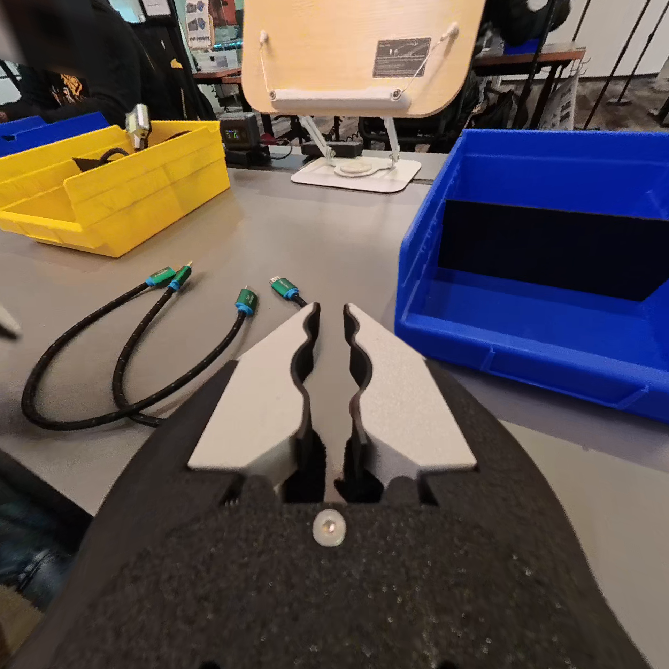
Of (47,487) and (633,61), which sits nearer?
(47,487)

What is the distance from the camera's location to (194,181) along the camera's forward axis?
1.521 ft

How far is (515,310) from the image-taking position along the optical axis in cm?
26.4

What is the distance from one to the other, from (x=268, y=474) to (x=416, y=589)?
0.124ft

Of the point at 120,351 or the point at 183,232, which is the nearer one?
the point at 120,351

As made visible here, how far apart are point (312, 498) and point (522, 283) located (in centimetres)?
28.2

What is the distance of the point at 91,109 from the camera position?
0.865 meters

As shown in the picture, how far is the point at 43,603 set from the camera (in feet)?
0.647

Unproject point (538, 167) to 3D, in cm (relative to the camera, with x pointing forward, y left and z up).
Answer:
(32.6, -23.7, 19.4)

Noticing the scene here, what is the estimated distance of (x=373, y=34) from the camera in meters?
0.374

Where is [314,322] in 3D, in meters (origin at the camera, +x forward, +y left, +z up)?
(0.122, 0.009, 0.005)

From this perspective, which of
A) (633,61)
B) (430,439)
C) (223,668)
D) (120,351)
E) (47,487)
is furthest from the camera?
(633,61)

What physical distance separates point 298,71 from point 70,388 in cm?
50.4

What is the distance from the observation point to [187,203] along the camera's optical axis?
468 mm

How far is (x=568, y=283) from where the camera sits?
10.76 inches

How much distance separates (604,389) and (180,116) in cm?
164.5

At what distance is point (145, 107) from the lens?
470 mm

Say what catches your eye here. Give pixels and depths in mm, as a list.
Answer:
- grey table (307, 235): 396 mm
- blue bin (543, 325): 250 mm
- yellow bin (108, 202): 361 mm
- plug (284, 287): 299 mm
- wooden stand (354, 54): 387 mm
